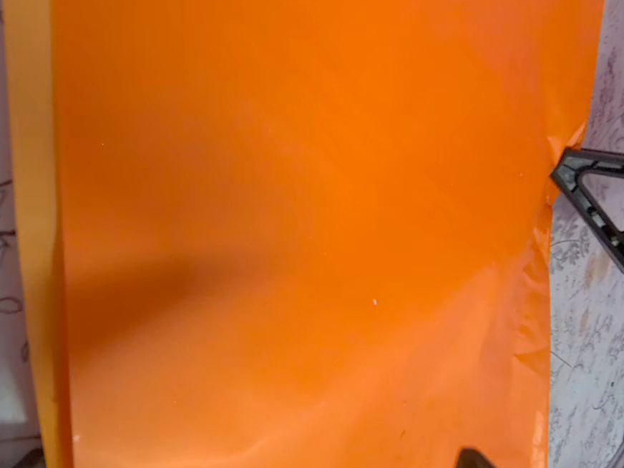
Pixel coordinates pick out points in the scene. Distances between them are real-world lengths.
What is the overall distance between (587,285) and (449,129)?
0.909 ft

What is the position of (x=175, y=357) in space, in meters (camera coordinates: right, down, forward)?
(-0.033, 0.027, 0.112)

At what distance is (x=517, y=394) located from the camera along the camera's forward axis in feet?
0.966

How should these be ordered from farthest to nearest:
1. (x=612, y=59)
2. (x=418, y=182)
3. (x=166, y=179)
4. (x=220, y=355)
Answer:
(x=612, y=59) → (x=418, y=182) → (x=220, y=355) → (x=166, y=179)

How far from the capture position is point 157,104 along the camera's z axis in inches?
3.72

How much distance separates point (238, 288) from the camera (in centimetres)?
12.1

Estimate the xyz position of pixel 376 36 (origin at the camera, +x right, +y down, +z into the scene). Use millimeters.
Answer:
(17, -53, 137)

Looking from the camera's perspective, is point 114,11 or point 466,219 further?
point 466,219

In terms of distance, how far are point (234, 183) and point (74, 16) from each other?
48 mm

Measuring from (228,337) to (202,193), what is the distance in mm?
37

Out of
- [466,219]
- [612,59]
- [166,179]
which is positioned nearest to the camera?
[166,179]

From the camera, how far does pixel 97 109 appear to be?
3.41 inches

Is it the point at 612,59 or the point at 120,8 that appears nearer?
the point at 120,8

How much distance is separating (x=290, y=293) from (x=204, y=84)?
0.195 feet

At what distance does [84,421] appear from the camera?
0.321ft

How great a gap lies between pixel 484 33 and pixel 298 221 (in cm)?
10.7

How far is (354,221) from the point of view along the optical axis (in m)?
0.148

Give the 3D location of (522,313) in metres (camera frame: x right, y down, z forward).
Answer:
(0.112, 0.039, 0.281)

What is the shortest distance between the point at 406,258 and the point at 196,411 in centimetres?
8.8

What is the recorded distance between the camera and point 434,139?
170 mm

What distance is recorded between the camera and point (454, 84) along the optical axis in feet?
0.567

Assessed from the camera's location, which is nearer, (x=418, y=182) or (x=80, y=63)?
(x=80, y=63)

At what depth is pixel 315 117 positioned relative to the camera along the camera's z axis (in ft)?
0.415
